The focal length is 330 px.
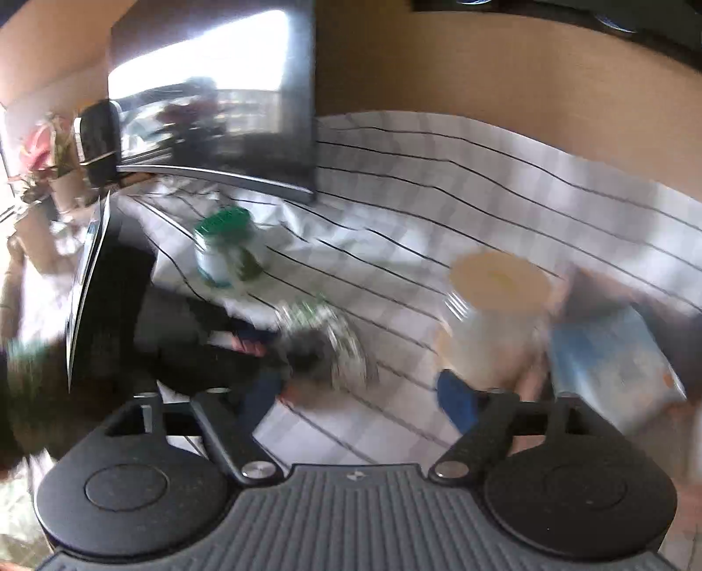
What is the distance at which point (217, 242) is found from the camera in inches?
12.41

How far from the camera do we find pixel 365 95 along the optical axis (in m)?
0.357

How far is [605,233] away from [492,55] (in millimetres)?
220

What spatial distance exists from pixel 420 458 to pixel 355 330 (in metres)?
0.135

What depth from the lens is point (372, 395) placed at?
24.9 centimetres

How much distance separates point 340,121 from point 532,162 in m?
0.242

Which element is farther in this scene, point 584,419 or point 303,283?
point 303,283

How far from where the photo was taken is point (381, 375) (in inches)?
10.41

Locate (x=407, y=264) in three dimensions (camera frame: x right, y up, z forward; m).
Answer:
(0.054, 0.036, 0.348)

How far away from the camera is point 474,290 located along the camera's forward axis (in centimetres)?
19.2

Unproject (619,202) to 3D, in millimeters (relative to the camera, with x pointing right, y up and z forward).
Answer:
(260, 95, 235)

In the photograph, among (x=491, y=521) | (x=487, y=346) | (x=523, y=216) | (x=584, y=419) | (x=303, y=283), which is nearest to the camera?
(x=491, y=521)

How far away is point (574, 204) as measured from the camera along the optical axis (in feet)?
0.862

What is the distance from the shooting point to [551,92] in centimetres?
23.2

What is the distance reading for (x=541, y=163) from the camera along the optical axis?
0.260 m

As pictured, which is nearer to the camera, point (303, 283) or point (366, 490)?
point (366, 490)

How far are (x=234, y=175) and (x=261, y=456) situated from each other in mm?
409

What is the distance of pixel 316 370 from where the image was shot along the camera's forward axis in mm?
258

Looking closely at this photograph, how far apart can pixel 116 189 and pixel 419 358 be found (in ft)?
3.121

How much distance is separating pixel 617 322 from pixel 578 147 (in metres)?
0.175

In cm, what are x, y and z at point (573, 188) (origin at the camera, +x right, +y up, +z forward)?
(21.0, 10.7, 25.4)

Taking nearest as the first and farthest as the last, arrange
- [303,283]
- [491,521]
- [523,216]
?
[491,521]
[523,216]
[303,283]

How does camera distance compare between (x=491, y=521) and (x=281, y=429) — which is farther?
(x=281, y=429)
